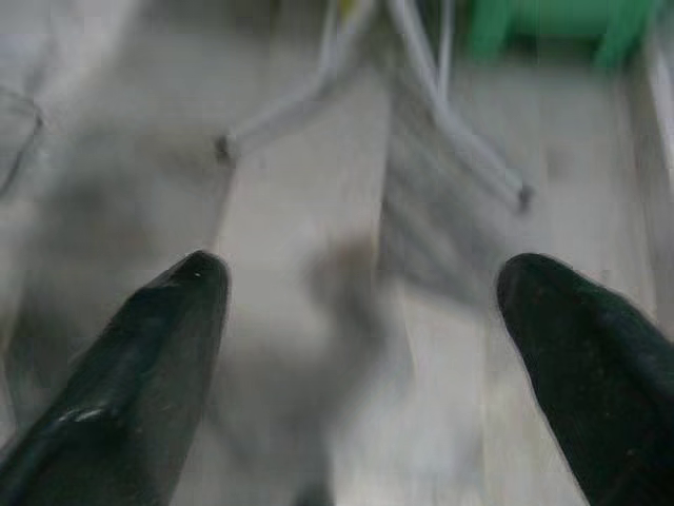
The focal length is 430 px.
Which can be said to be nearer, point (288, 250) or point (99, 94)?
point (288, 250)

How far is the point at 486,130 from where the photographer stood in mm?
857

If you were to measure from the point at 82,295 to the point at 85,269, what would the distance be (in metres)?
0.050

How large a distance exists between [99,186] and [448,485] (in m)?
0.817

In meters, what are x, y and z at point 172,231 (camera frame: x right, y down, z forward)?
(-0.311, -0.037, 0.808)

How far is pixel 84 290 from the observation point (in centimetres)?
79.6

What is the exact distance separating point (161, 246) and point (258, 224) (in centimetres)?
18.9

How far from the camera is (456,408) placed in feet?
2.147

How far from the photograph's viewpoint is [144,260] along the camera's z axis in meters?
0.799

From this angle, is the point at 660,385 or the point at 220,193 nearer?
the point at 660,385

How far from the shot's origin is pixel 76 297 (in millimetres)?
794

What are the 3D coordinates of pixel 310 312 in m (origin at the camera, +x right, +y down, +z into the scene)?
(-0.043, 0.103, 0.711)

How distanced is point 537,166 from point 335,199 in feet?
1.320

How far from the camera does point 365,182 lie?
81.4 centimetres

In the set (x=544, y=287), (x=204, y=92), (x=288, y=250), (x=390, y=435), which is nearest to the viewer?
(x=544, y=287)

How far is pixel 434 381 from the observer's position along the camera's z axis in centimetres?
66.9

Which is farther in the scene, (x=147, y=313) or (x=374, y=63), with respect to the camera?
(x=374, y=63)

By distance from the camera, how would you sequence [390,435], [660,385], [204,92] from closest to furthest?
[660,385] → [390,435] → [204,92]

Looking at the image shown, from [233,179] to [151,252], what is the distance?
20.6 centimetres

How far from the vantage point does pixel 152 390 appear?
61mm

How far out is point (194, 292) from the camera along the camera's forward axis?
77 millimetres

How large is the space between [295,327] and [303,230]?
18.0 cm

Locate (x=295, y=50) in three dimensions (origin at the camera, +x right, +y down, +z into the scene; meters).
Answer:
(-0.091, -0.448, 0.947)
